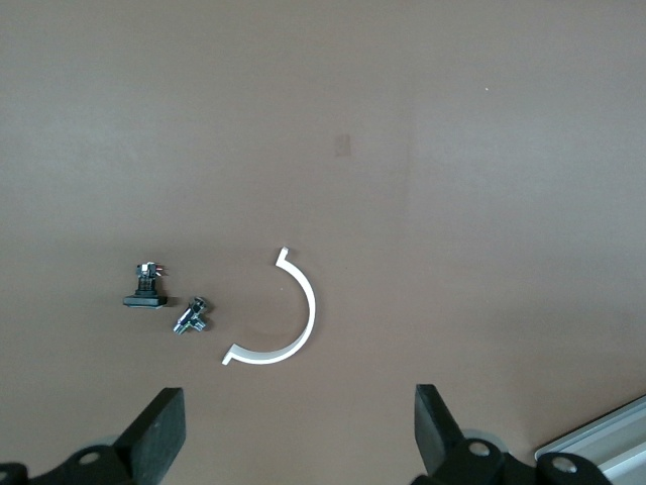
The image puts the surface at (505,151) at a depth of 555mm.
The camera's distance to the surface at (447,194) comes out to 563mm.
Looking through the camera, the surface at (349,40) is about 532mm away.
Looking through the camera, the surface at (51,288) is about 577mm away.
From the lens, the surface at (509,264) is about 578mm away.
